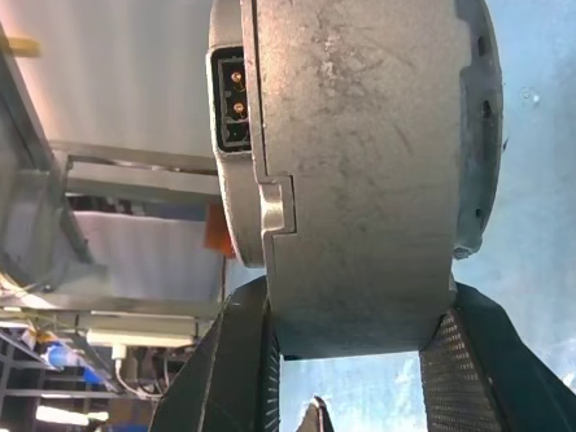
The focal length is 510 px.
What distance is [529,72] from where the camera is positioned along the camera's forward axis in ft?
0.644

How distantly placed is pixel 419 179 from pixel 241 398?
0.038 meters

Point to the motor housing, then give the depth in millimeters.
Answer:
[350, 142], 71 millimeters

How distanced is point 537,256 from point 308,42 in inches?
5.67

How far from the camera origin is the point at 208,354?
2.84 inches

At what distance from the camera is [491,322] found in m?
0.074

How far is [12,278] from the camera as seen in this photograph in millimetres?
901

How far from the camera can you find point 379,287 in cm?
7.7

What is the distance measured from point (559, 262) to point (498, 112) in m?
0.108

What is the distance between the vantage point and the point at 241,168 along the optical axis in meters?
0.086

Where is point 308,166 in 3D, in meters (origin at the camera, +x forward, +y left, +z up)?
(0.071, -0.003, 0.007)

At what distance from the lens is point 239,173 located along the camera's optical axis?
3.38 inches

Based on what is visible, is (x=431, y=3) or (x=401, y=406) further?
(x=401, y=406)

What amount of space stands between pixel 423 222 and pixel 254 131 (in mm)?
27

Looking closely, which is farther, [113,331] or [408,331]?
[113,331]

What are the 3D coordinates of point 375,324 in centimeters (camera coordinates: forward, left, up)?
(8.2, -1.4, -1.8)

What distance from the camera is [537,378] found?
0.216 feet

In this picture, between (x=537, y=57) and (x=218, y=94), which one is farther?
(x=537, y=57)
